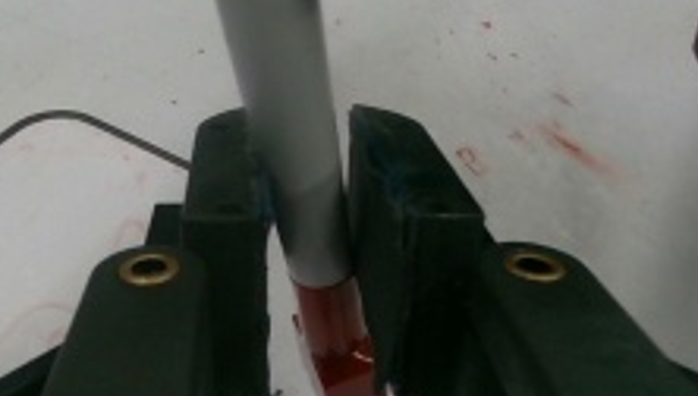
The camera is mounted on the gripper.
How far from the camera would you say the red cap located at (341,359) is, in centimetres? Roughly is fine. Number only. 10
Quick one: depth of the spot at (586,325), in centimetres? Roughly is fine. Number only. 7
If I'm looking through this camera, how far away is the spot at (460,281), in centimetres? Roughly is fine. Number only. 8
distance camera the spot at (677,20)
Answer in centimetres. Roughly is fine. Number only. 37
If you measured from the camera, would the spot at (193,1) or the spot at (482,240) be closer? spot at (482,240)
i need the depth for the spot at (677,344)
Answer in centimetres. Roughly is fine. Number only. 22
